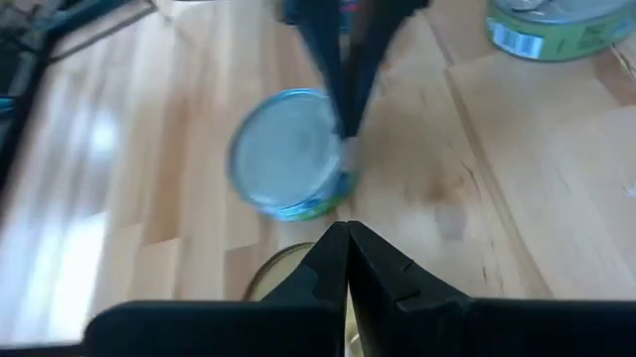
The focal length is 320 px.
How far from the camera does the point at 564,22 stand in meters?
0.167

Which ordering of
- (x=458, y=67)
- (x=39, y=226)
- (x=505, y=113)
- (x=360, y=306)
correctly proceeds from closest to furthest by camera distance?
(x=360, y=306) → (x=505, y=113) → (x=458, y=67) → (x=39, y=226)

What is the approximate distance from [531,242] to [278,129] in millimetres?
157

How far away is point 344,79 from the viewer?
168mm

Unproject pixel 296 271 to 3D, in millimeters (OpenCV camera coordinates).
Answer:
(-5, 19, 70)

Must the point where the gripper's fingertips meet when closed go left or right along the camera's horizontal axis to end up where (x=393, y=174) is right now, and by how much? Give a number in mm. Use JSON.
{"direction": "right", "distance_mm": 36}

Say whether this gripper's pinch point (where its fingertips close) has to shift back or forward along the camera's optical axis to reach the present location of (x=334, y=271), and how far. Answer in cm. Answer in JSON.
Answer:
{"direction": "back", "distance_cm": 4.0}

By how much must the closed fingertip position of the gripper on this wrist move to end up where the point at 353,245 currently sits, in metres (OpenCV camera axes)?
(-0.001, -0.002, -0.024)

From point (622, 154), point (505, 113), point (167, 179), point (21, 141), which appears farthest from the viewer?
point (21, 141)

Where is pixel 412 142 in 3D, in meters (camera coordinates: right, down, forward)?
(0.060, -0.025, 0.207)

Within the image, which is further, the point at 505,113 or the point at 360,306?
the point at 505,113

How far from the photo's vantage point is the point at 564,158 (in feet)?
0.559

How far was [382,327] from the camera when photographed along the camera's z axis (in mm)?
67

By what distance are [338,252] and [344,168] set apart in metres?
0.121

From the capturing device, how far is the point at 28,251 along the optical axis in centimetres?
31.5

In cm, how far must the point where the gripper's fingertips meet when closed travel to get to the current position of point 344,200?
10.0

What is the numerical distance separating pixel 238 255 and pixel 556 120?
0.213 metres

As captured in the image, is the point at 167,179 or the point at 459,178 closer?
the point at 459,178

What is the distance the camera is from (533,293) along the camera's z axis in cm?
15.3

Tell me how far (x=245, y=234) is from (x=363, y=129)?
0.111m

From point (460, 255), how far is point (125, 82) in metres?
0.391

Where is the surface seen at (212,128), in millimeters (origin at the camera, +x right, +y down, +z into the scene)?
(-95, -47, 284)

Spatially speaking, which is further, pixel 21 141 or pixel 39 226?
pixel 21 141

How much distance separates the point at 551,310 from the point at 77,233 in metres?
0.367

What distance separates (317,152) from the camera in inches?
7.75

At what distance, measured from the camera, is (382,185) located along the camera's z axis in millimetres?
204

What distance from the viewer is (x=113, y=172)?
31.4cm
